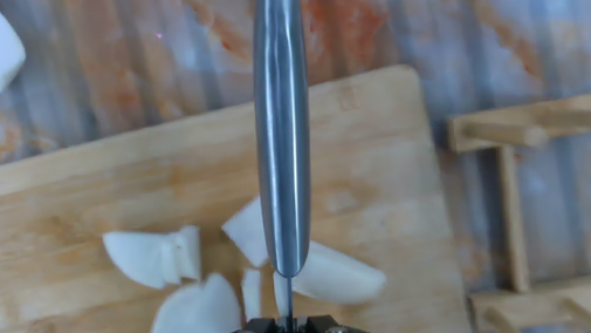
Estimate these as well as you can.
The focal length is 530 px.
### Depth estimate for the surface at [191, 140], please.
0.317m

### Depth estimate for the surface at [530, 29], please.
0.317m

### Depth estimate for the surface at [358, 79], please.
0.309m

### Depth estimate for the surface at [489, 119], please.
0.309m

### Depth estimate for the surface at [454, 272], please.
0.314m

